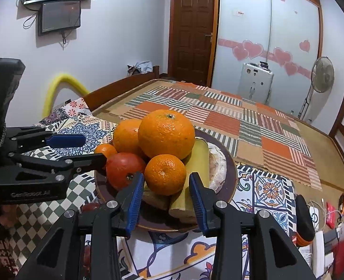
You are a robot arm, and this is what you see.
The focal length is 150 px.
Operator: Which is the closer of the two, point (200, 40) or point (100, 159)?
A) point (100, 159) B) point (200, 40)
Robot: A)
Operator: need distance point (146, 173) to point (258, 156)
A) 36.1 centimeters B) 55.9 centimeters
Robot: B)
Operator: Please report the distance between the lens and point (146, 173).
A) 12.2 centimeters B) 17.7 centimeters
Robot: A)
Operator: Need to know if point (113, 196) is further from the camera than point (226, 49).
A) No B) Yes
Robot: A)
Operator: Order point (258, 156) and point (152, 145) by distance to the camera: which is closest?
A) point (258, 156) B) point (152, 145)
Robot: B)
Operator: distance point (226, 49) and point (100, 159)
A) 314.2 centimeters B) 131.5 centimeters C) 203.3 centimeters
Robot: C)
